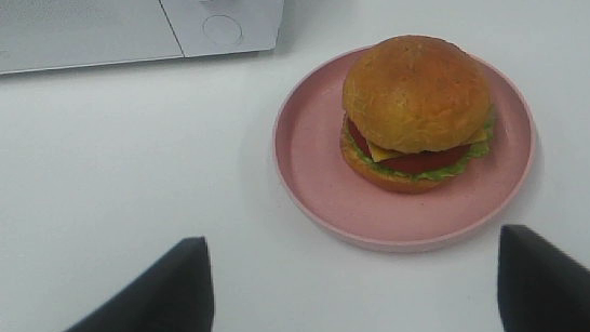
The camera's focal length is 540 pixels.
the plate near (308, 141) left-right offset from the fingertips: 2.5 centimeters to the left
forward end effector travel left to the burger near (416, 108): 23.6 centimeters
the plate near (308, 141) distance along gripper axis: 32.5 centimeters
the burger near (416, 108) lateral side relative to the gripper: right
